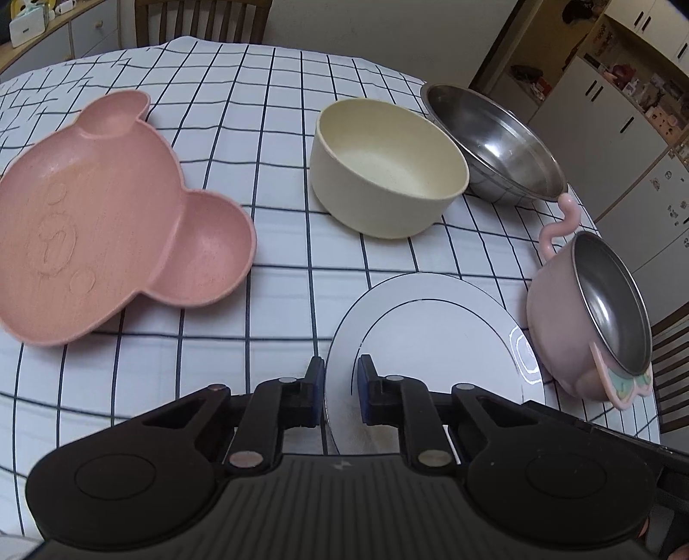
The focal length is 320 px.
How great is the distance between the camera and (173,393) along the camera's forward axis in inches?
5.73

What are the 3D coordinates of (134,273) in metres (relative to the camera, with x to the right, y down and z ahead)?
(-0.119, -0.008, 0.158)

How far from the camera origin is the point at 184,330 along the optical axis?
163mm

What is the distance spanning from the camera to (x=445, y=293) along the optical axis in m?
0.202

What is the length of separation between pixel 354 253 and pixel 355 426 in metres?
0.115

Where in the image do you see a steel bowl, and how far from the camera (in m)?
(495,146), 0.332 m

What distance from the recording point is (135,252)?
167 mm

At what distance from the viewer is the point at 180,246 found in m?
0.171

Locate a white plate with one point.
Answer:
(430,327)

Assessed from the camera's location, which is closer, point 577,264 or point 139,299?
point 139,299

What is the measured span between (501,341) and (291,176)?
7.68 inches

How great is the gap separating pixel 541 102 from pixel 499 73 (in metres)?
0.613

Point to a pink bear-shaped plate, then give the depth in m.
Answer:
[107,215], 0.176 m

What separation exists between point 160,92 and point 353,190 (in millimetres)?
257

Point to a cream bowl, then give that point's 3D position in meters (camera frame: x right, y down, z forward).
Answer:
[387, 172], at (0.039, -0.097, 0.260)

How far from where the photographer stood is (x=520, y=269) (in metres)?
0.263

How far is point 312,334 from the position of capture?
0.602 feet

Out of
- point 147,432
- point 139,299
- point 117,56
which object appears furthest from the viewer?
point 117,56

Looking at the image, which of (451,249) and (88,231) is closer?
(88,231)

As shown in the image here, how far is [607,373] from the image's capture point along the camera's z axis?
14.9 centimetres

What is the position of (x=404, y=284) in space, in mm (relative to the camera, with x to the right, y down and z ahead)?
(39, -2, 196)
